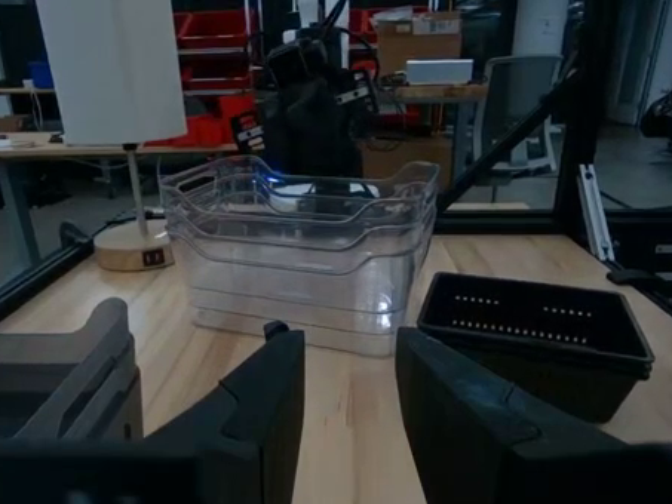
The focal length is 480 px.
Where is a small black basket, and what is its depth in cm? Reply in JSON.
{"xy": [551, 349], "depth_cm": 32.8}
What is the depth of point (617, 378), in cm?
32.3
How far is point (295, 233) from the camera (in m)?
0.416
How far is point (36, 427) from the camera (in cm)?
20.5
